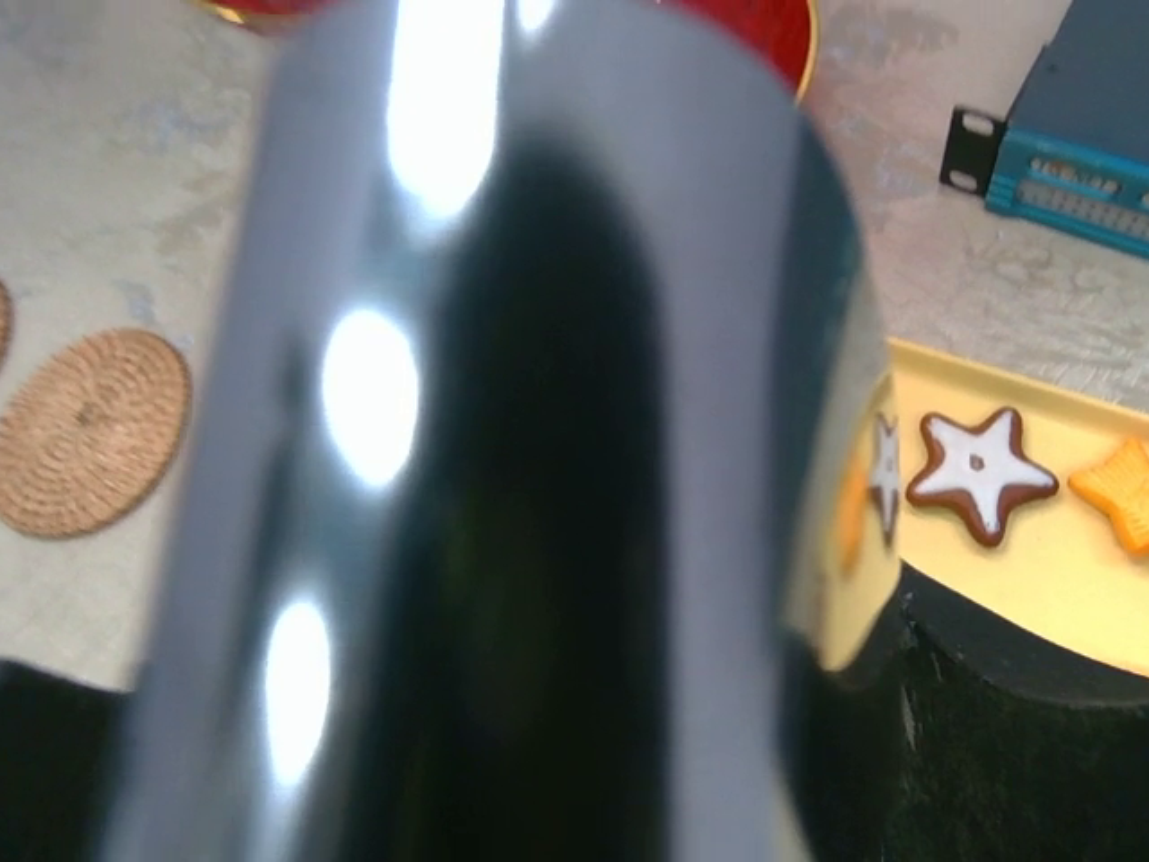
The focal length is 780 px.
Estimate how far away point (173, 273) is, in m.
0.377
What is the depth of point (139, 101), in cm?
43.0
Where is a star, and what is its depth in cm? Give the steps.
Pixel: (977, 476)
Endpoints: (927, 416), (1011, 509)
Span in pixels = √((1011 - 927)² + (509 - 416)²) = 125 px
Real span ≈ 4.2 cm
Depth = focal length × real span / span in pixels = 780 × 4.2 / 125 = 26.2 cm
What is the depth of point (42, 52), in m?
0.462
